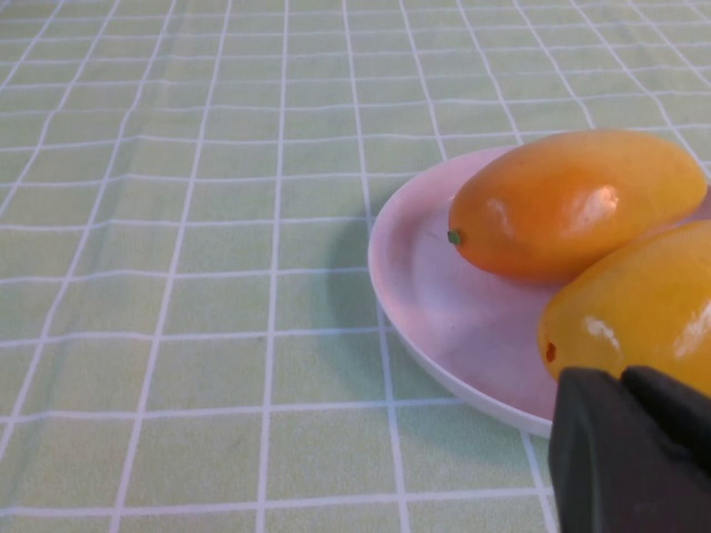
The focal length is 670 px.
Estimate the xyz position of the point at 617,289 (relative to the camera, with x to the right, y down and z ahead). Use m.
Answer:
(0.092, 0.005, 0.234)

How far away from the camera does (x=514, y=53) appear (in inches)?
18.69

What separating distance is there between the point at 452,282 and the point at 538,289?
0.037 m

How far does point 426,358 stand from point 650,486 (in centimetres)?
18.6

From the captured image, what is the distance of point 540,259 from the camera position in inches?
10.55

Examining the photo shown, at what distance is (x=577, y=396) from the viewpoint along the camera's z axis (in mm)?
98

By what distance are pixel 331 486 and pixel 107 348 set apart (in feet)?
0.380

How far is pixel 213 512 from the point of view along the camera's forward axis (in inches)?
8.90

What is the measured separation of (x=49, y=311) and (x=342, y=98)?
22.9 cm

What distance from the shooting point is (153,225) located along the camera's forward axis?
34.2cm

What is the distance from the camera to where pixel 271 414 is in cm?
25.4

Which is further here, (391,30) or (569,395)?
(391,30)

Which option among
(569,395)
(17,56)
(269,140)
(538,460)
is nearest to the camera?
(569,395)

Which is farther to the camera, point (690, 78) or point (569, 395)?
point (690, 78)

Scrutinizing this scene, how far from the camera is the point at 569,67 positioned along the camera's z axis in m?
0.456

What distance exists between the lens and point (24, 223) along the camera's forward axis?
347 mm

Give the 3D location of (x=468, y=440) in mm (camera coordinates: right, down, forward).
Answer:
(42, 60, 243)
